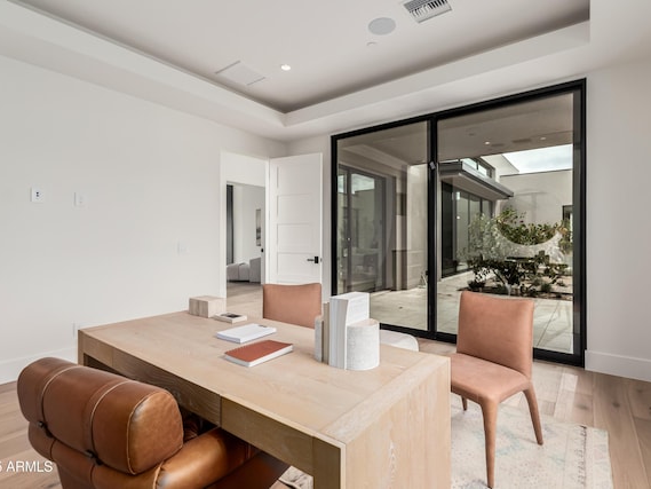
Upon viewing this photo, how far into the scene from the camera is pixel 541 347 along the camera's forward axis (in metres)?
3.27

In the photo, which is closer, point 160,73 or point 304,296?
point 304,296

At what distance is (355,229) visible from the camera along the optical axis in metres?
4.62

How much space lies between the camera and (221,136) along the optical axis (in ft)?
14.5

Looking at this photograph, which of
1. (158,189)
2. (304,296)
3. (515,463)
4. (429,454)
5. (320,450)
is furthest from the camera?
(158,189)

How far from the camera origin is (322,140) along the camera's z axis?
16.0 ft

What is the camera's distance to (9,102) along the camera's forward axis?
9.47 ft

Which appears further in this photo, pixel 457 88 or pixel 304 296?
pixel 457 88

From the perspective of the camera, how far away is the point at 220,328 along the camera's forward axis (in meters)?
1.89

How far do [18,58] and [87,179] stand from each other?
991 millimetres

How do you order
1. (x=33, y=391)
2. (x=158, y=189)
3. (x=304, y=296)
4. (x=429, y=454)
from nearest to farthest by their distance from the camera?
(x=33, y=391) → (x=429, y=454) → (x=304, y=296) → (x=158, y=189)

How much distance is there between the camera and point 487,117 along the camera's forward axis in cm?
354

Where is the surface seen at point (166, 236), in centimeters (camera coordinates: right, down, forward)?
(-170, -9, 393)

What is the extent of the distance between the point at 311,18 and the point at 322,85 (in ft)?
3.97

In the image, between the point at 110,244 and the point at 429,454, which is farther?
the point at 110,244

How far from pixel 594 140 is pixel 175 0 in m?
3.41

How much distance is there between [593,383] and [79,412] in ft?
10.8

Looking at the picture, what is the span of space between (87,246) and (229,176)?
4.24 metres

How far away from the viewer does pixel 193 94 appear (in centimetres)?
351

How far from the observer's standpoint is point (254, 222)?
9853mm

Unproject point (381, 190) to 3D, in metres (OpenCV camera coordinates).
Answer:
(0.69, -0.66, 4.38)

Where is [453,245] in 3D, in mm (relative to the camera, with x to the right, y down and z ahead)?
(1368, 12, 3803)

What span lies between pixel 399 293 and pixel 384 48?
8.53 ft
